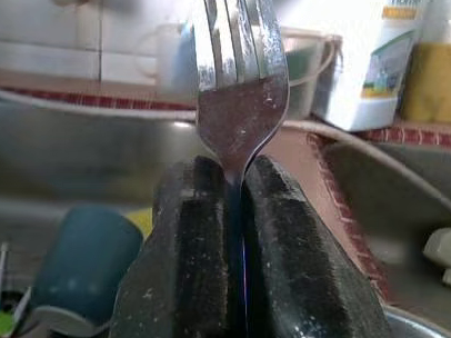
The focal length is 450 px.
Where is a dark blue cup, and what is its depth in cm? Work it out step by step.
Location: (77, 261)
Edge pixels: (58, 331), (111, 210)
Size in pixels = sqrt((111 - 58)^2 + (331 - 210)^2) = 132 px
Real size ≈ 11.1 cm
Distance = focal length * real size / size in pixels = 450 * 11.1 / 132 = 37.8 cm
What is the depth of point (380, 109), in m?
0.476
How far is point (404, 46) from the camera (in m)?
0.456
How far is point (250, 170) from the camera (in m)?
0.098
